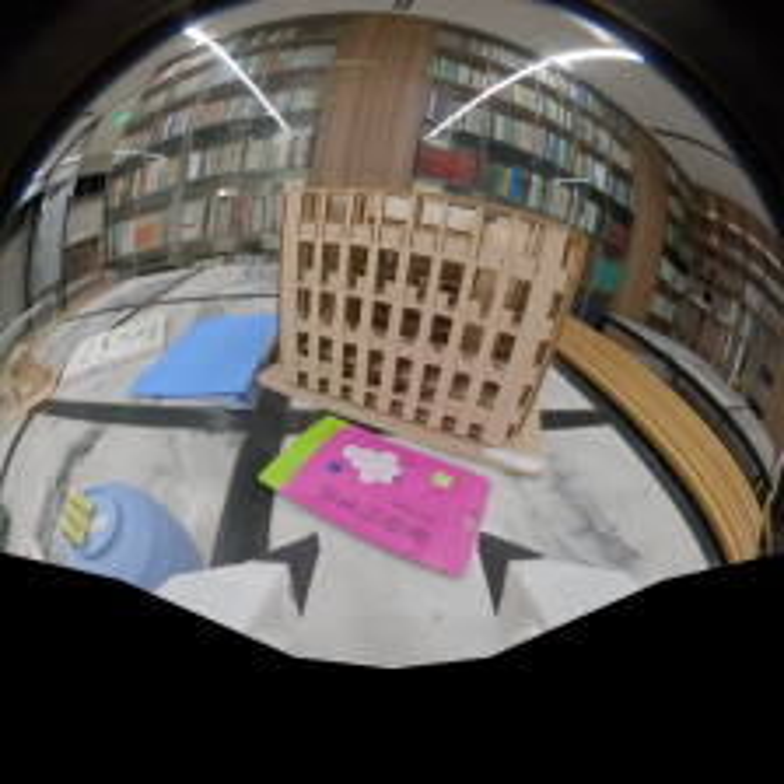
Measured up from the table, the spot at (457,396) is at 5.9 cm.
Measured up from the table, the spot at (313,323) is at 11.0 cm.
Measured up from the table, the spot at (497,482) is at 0.0 cm.
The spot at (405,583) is 0.0 cm above the table.
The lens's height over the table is 23.6 cm.
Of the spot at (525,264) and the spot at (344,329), the spot at (344,329) is lower.
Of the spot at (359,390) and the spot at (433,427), the spot at (433,427) is lower.
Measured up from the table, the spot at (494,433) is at 3.2 cm.
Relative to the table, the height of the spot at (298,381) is 2.1 cm.
